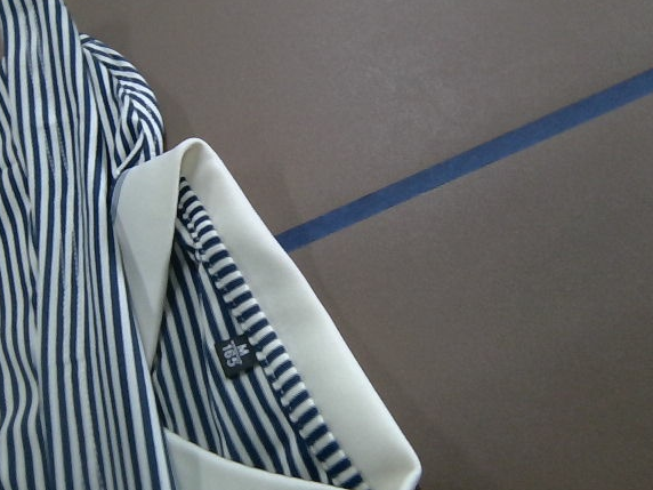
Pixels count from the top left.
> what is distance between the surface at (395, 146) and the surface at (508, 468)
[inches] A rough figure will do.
Roughly 5 in.
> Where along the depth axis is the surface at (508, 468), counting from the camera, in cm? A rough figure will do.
Roughly 18 cm.
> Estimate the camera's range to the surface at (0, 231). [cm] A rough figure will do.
Roughly 24 cm.
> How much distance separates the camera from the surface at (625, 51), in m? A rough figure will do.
Roughly 0.23 m.
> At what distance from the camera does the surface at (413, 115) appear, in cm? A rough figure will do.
Roughly 24 cm.
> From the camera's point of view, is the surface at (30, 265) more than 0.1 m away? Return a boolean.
True
